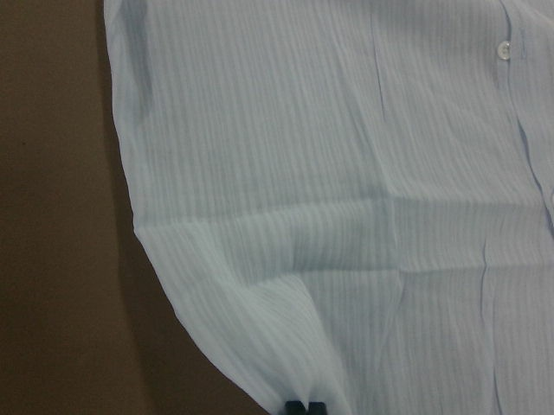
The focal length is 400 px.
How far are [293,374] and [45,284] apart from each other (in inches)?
5.17

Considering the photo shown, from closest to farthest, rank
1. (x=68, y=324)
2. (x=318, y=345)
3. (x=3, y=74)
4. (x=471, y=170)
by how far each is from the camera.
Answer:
(x=318, y=345)
(x=68, y=324)
(x=3, y=74)
(x=471, y=170)

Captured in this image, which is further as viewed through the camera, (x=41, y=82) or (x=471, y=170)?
(x=471, y=170)

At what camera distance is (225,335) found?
0.562 feet

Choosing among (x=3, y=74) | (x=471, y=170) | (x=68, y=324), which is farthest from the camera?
(x=471, y=170)

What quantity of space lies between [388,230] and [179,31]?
0.562 ft

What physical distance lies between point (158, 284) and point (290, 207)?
0.082m

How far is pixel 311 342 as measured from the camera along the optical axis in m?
0.168

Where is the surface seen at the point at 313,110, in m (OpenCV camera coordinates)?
(0.022, -0.061, 0.245)

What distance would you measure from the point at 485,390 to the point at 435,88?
0.184 meters

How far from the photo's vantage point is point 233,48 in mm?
245

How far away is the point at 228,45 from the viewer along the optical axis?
24.5 centimetres

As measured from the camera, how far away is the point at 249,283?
207mm

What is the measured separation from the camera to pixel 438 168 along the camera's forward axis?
249 millimetres

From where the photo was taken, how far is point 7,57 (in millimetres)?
223

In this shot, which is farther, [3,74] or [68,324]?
[3,74]

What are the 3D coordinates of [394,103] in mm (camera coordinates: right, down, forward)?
(74, -68, 255)

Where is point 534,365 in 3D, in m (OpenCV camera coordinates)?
(0.148, 0.090, 0.230)

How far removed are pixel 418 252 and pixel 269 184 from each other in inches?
3.74

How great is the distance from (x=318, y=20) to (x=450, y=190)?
13.7 cm

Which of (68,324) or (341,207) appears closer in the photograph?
(68,324)

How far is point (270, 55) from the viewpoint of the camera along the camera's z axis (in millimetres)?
248

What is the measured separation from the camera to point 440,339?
224 millimetres
